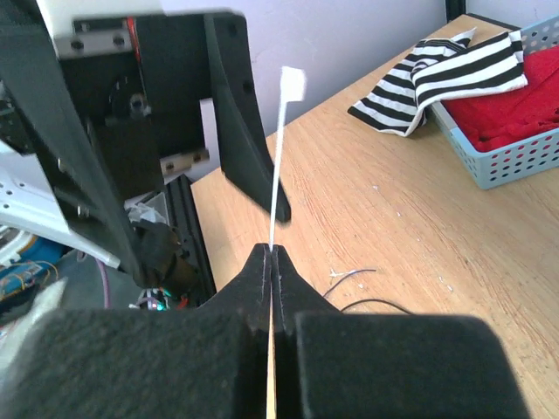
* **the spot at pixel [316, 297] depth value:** 8.7 centimeters
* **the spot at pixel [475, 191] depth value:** 47.9 centimeters
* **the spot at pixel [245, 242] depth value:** 60.7 centimeters
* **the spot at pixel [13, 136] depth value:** 28.2 centimeters
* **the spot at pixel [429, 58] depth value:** 63.7 centimeters
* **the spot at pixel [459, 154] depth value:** 51.1 centimeters
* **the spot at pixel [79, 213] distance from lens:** 19.0 centimeters
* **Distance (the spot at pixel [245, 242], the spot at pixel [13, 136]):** 38.1 centimeters
